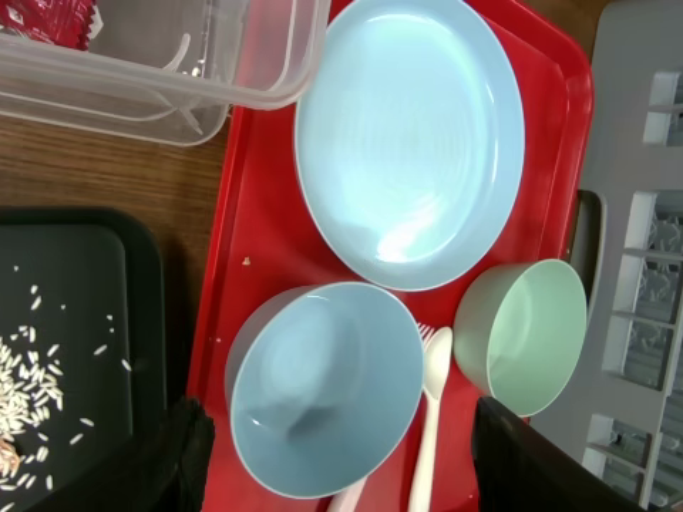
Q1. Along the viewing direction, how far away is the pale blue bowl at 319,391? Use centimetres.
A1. The depth is 29.0 centimetres.

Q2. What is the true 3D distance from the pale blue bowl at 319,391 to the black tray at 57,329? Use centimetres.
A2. Close to 15.0 centimetres.

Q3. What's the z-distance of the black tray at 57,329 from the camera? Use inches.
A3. Approximately 8.4 inches.

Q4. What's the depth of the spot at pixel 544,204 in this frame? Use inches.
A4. Roughly 15.3 inches from the viewpoint.

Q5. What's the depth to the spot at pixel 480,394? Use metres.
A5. The camera is 0.379 metres from the spot at pixel 480,394.

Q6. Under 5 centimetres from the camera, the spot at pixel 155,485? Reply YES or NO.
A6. NO

